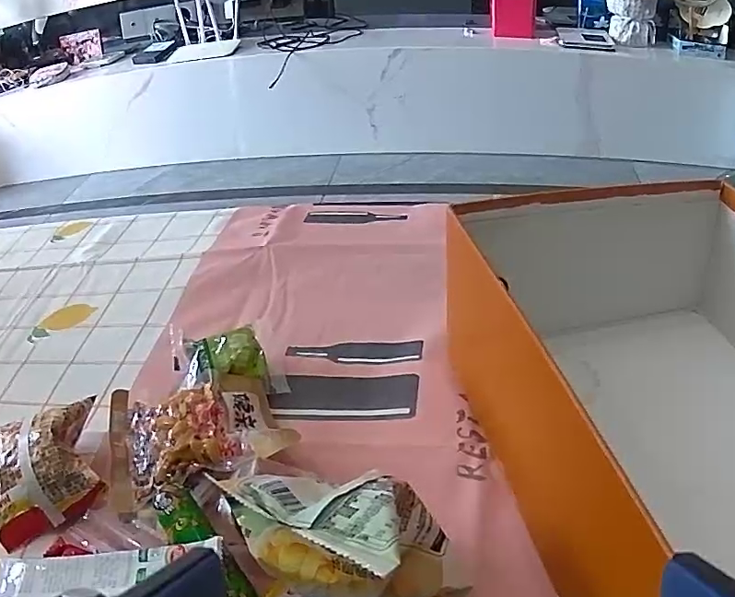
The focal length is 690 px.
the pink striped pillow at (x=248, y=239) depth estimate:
no pink striped pillow in view
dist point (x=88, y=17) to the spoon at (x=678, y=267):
not in view
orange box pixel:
(x=577, y=464)
